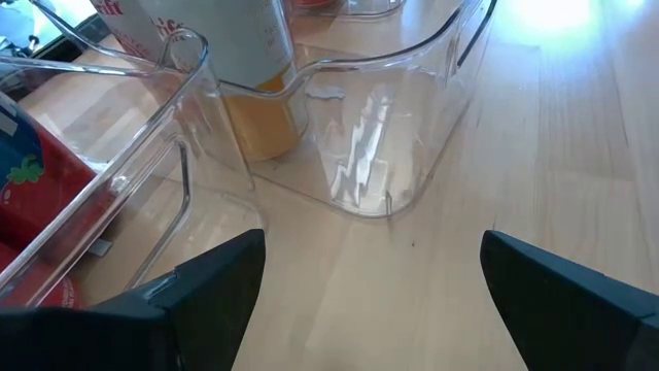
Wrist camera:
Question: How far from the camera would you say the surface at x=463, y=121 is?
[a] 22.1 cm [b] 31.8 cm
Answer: [a] 22.1 cm

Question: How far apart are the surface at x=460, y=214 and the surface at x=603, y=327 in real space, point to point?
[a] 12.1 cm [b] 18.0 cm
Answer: [a] 12.1 cm

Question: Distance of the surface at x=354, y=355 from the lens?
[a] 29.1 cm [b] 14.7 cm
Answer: [b] 14.7 cm

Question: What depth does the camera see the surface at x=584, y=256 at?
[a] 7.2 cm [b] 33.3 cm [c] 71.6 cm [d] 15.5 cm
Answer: [d] 15.5 cm

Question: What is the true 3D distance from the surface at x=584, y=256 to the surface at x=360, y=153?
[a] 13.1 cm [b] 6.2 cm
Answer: [a] 13.1 cm

